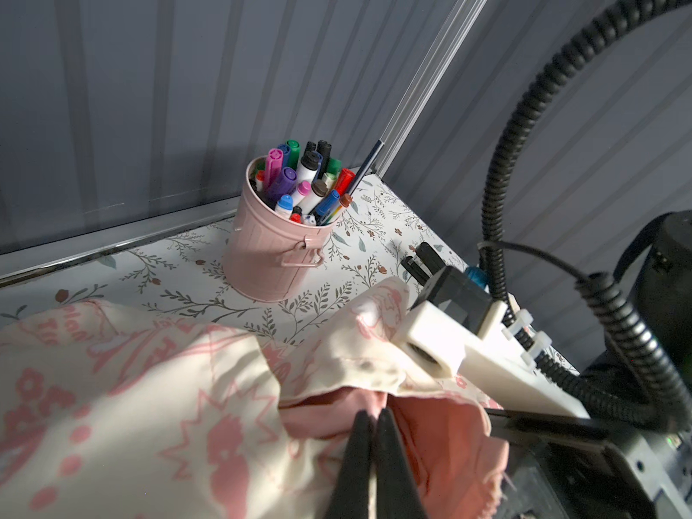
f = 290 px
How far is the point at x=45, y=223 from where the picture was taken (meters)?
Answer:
0.279 meters
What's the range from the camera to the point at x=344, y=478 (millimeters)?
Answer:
67 millimeters
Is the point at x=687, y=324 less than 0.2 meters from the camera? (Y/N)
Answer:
Y
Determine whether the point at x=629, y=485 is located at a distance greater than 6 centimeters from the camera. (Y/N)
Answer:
Y
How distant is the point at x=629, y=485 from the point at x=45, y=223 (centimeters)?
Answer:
41.8 centimeters
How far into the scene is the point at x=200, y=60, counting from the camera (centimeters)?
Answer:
27.1 centimeters
